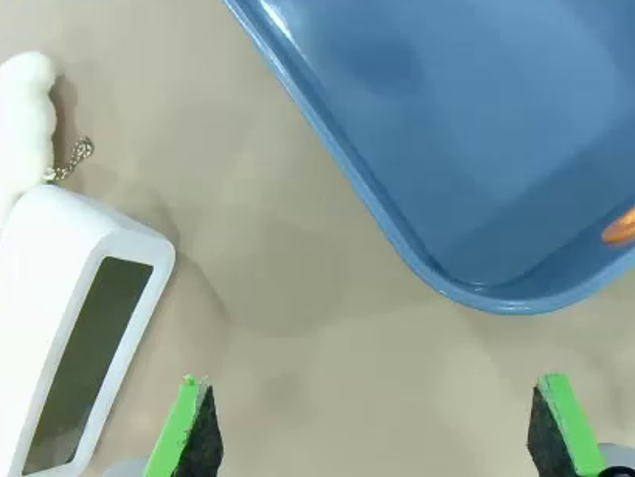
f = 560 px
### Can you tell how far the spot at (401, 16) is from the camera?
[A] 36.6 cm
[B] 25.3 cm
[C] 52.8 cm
[B]

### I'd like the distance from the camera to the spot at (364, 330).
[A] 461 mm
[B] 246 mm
[B]

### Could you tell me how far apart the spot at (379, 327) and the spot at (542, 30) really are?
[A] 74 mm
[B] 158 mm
[B]

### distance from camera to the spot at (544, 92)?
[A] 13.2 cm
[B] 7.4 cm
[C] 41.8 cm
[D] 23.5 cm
[D]

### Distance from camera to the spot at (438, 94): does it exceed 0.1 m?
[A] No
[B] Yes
[B]

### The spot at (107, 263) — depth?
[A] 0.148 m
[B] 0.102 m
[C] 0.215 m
[C]

